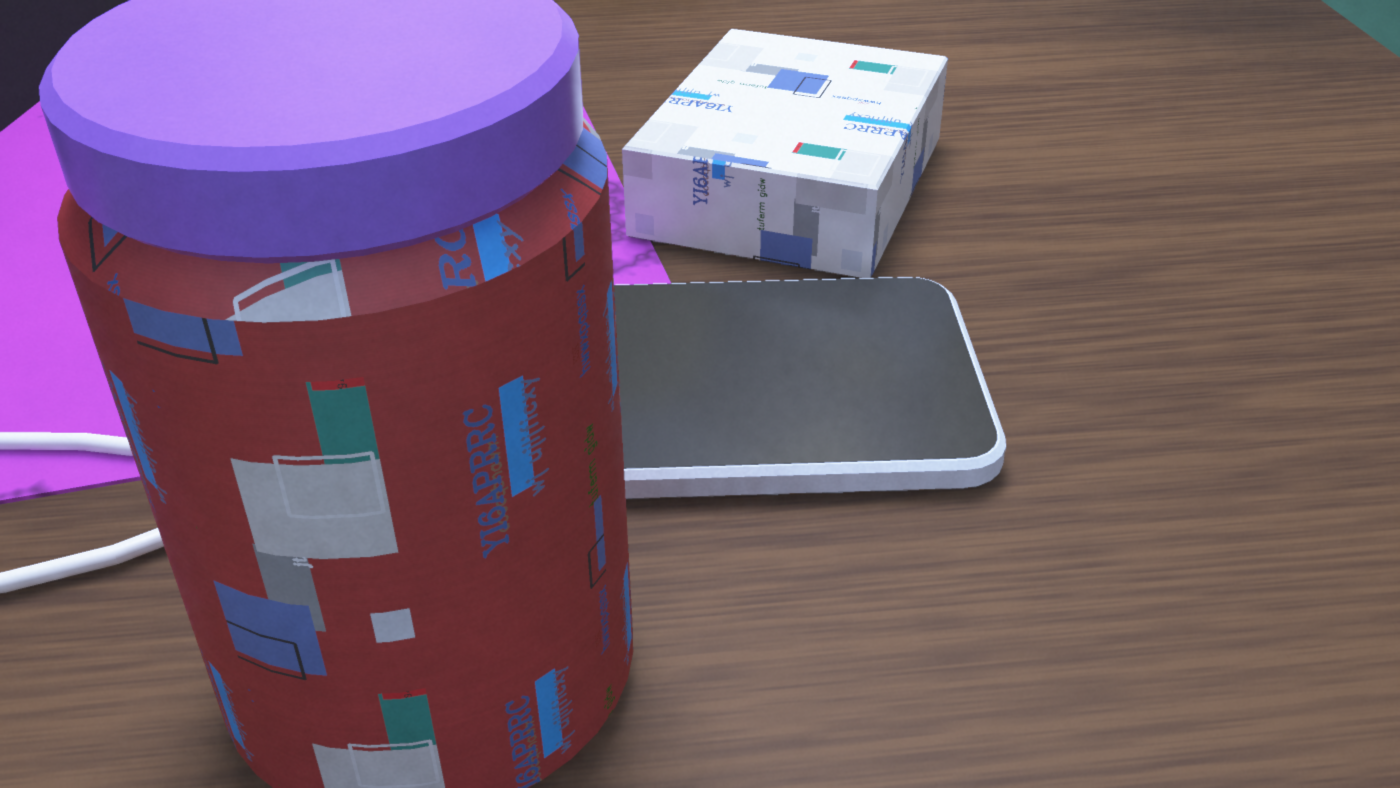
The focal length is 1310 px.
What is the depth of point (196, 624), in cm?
20.3
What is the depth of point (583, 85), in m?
0.46
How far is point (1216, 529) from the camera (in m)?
0.27
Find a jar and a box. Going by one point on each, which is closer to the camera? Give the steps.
Jar: at (363, 369), depth ~ 15.9 cm
Box: at (787, 152), depth ~ 35.0 cm
Depths: 15.9 < 35.0
Answer: jar
